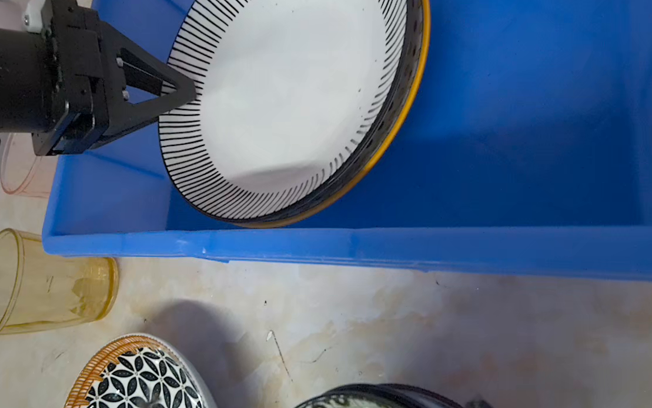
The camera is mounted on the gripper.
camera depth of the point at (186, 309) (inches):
12.8
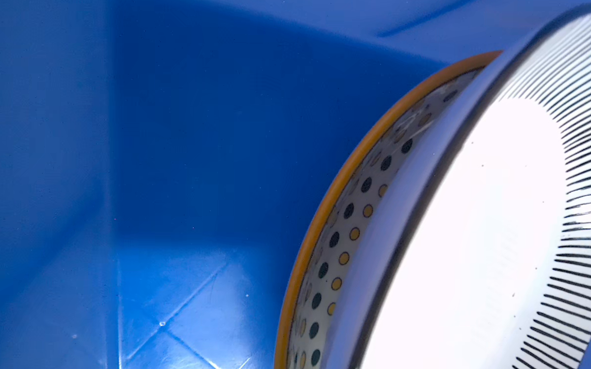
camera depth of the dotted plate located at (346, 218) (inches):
4.1
